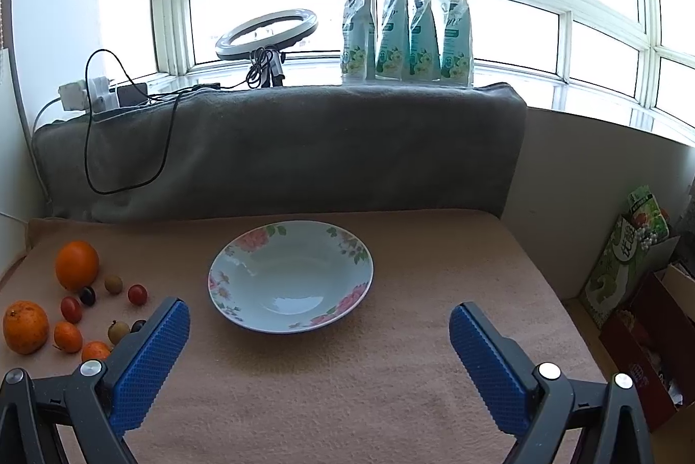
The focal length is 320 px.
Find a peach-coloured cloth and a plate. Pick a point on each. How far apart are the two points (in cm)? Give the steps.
Peach-coloured cloth: pixel (316, 427), depth ≈ 20.6 cm
Plate: pixel (219, 269), depth ≈ 34.5 cm
Difference in the image plane ≈ 15.3 cm
Depth difference = 34.5 - 20.6 = 13.9 cm
Straight-line distance = √(difference in the image plane² + depth difference²) = √(15.3² + 13.9²) = 20.7 cm
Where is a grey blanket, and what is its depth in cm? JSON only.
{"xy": [285, 146], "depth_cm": 39.9}
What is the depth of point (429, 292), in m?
0.33
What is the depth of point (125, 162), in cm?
40.5
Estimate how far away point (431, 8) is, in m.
0.45
